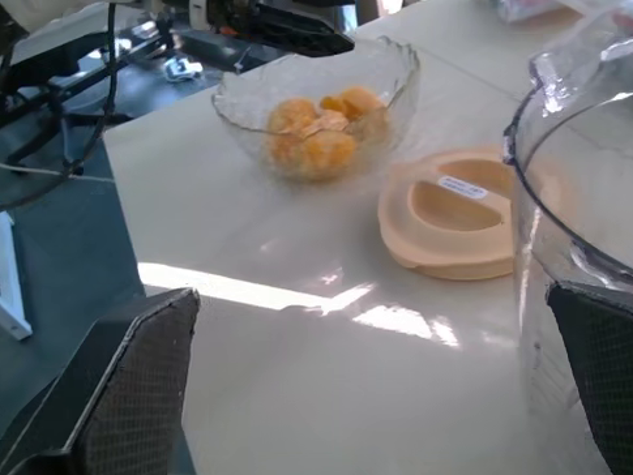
> Camera distance of the spot at pixel (x=358, y=229)? [millimeters]
421 mm
> Camera distance of the spot at pixel (x=418, y=206)? [millimeters]
390 mm
> Camera distance of the spot at pixel (x=268, y=18)? [millimeters]
343 mm
> Camera distance of the spot at pixel (x=124, y=383)? [millimeters]
67 mm
> Camera distance of the spot at pixel (x=142, y=445)? [millimeters]
70 mm
> Camera distance of the spot at pixel (x=447, y=304)? [millimeters]
344 mm
> How far from the camera would you say the spot at pixel (x=363, y=187) is? [millimeters]
458 mm
> How far is it from the spot at pixel (x=268, y=18) over to the spot at pixel (x=418, y=206)? [millimeters]
167 mm
